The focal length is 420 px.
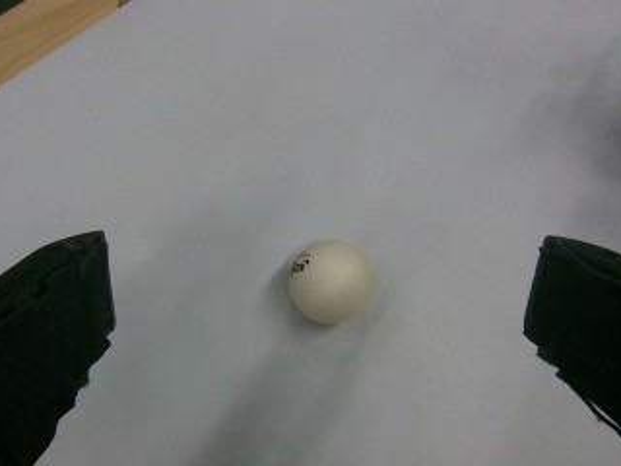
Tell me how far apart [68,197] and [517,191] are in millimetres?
270

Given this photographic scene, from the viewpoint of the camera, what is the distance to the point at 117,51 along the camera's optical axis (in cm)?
29.6

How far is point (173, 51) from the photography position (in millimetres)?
301

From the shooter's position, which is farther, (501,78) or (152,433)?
(501,78)

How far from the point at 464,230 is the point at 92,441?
8.67 inches

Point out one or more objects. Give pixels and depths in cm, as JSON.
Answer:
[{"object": "ball", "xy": [330, 282], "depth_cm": 18.9}]

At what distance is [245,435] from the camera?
0.187 m

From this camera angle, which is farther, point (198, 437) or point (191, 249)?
point (191, 249)

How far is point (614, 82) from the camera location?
12.77 inches

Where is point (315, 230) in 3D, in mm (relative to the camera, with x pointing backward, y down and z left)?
(-241, -2, -2)

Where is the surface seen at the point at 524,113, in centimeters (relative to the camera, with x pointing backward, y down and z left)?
(-30.1, -8.2, -14.7)

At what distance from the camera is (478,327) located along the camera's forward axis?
0.733 feet

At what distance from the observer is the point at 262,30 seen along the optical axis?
321 millimetres

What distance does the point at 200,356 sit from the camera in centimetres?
20.1

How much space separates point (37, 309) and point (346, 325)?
16.9cm

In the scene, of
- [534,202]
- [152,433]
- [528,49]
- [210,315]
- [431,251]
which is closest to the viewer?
[152,433]

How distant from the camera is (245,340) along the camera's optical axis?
0.680 ft

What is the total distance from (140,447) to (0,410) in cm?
14.6
